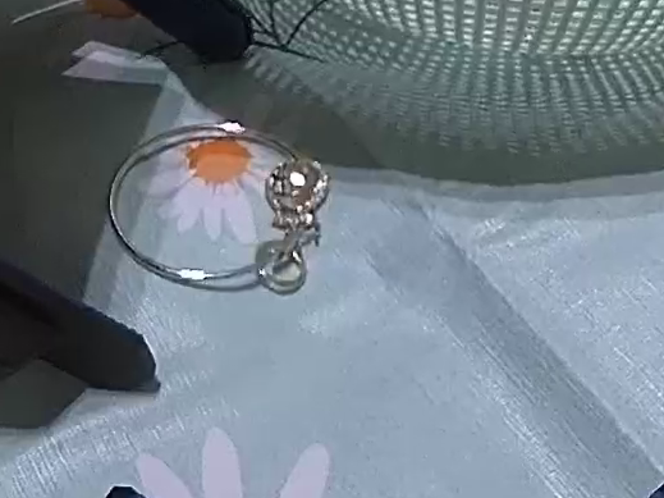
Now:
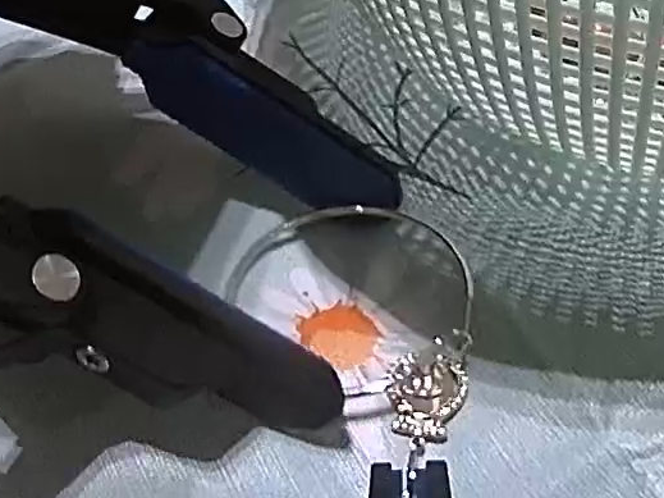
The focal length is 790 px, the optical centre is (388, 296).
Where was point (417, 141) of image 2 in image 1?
[288, 27]
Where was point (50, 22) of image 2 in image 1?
out of view
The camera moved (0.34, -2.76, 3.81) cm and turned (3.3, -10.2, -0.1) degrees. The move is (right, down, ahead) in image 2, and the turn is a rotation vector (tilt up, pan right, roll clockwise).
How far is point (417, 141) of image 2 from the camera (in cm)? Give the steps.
In image 1: (288, 27)
Lens distortion: too large to triangulate
Estimated depth ≈ 16.1 cm
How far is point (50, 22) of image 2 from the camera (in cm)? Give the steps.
In image 1: out of view, so can't triangulate
Estimated depth ≈ 13.9 cm
